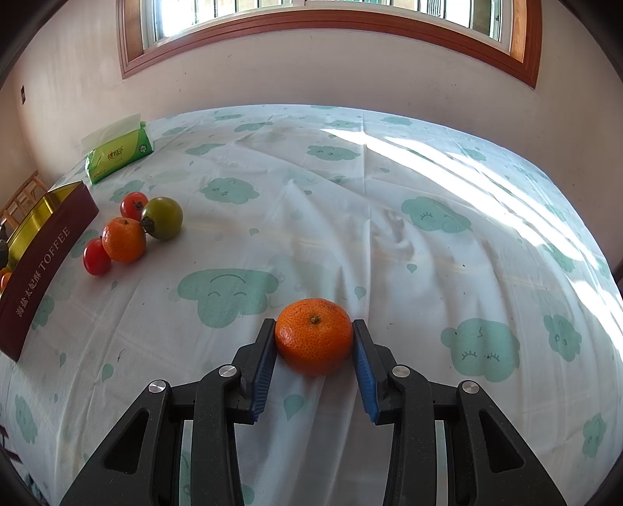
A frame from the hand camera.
Prompt: right or left: where does the green tissue pack have to go to get to the mandarin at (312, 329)?
Response: right

Prompt: Quick check: is the mandarin narrow enough for fingers that open to 0.02 m? Return a boolean.
Response: False

Prompt: Would a person carrying the green tomato at (161, 216) over to the mandarin have to move it toward the right or the left side of the photo?
Response: right

Prompt: quick one: in the image, would the green tomato at (161, 216) go down or up to get to the mandarin?
Response: down

Prompt: To get to the green tissue pack, does the green tomato at (161, 216) need to travel up or down in the frame?
Response: up

